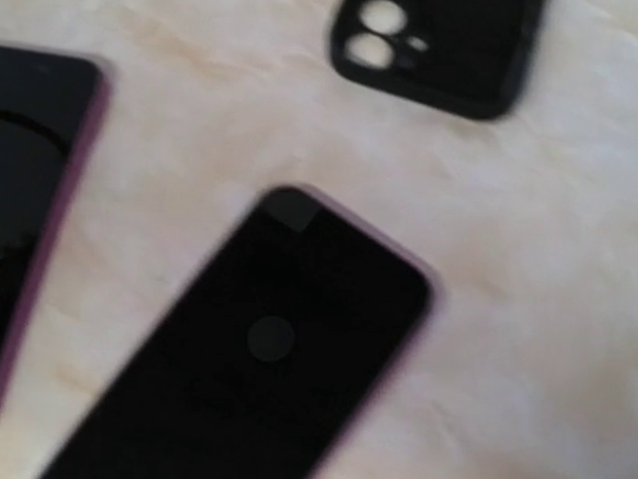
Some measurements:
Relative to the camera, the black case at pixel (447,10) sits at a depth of 26.8 centimeters.
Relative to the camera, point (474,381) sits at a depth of 22.7 centimeters.
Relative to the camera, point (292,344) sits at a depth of 22.6 centimeters.
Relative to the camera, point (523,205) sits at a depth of 24.6 centimeters.
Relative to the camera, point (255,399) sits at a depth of 22.0 centimeters.
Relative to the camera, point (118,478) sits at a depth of 21.3 centimeters.
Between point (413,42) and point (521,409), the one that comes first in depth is point (521,409).
